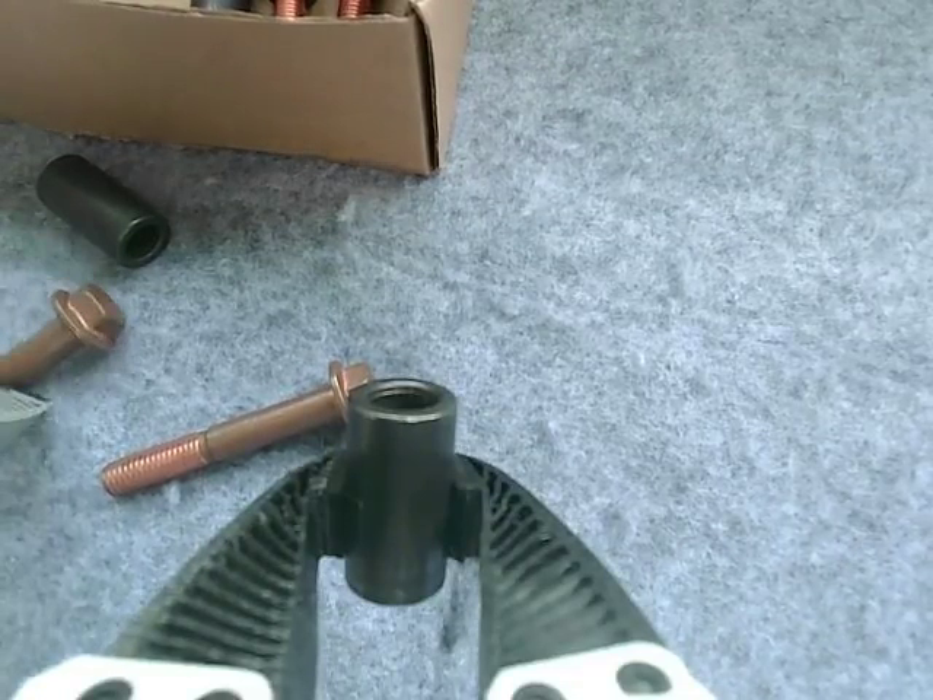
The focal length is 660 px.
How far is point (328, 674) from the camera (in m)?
0.165
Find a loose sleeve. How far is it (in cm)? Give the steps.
Pixel: (102, 209)
Edge pixels: (83, 236), (123, 183)
Apparent span = √((123 − 83)² + (236 − 183)²) = 66 px
Real span ≈ 1.8 cm
Depth = focal length × real span / apparent span = 660 × 1.8 / 66 = 18.0 cm
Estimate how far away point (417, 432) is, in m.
0.108
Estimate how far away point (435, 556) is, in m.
0.115
